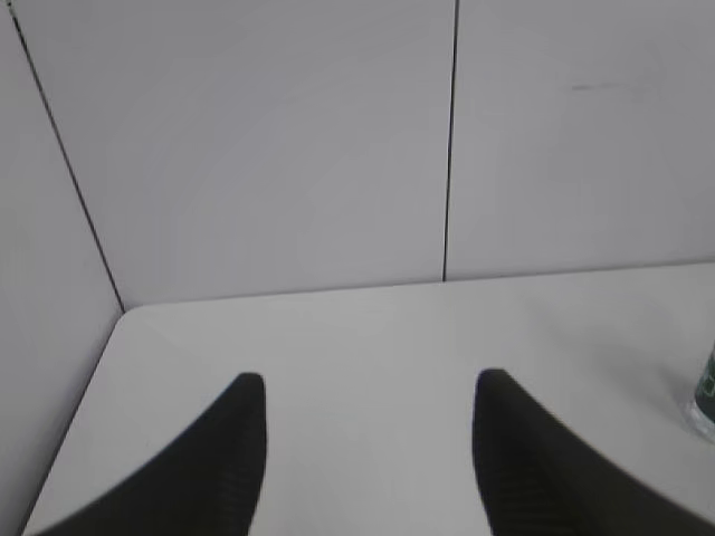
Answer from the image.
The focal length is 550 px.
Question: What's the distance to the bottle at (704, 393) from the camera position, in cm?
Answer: 47.9 cm

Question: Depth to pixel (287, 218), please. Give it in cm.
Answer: 64.5 cm

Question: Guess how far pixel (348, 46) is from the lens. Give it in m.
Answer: 0.540 m

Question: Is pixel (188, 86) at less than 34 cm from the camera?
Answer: no

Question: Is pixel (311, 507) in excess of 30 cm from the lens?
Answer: yes

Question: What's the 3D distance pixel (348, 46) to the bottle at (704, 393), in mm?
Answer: 451 mm

